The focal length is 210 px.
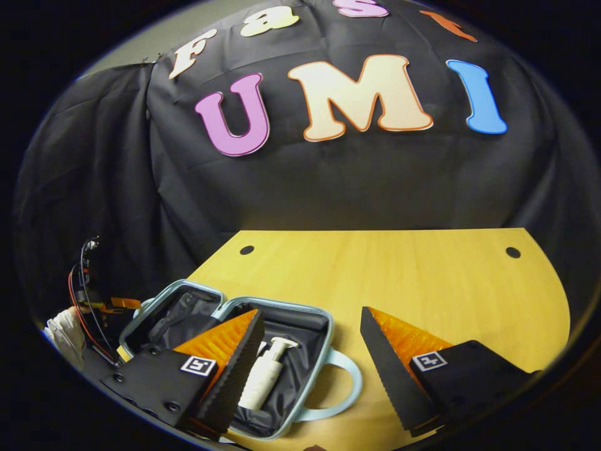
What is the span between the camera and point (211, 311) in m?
0.38

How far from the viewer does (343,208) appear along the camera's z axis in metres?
0.64

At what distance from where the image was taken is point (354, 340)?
30.2 centimetres

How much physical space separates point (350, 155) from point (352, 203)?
174 mm

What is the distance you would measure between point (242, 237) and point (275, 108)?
0.57 metres

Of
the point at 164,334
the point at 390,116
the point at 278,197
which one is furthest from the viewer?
the point at 278,197

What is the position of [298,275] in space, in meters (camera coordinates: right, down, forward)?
(-0.006, 0.149, 0.515)

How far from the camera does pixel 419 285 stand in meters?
0.38

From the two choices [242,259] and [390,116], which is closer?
[390,116]

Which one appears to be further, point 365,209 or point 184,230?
point 184,230

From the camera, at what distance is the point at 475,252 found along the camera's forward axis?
15.66 inches

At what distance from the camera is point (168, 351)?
6.7 cm

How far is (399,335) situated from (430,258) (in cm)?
44.8

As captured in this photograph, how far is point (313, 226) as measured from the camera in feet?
2.35

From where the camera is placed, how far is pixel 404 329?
10.1cm

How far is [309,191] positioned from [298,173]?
7.4cm

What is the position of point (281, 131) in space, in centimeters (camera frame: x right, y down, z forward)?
(-6.2, -33.1, 56.1)

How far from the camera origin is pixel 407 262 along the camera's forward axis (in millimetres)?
454

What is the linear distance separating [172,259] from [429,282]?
3.751 ft

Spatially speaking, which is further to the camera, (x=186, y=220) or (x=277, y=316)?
(x=186, y=220)

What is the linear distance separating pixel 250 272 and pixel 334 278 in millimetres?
259

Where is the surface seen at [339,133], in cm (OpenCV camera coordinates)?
(10.7, -30.1, 51.1)

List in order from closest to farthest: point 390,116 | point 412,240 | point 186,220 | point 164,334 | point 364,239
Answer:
point 164,334 < point 390,116 < point 412,240 < point 364,239 < point 186,220
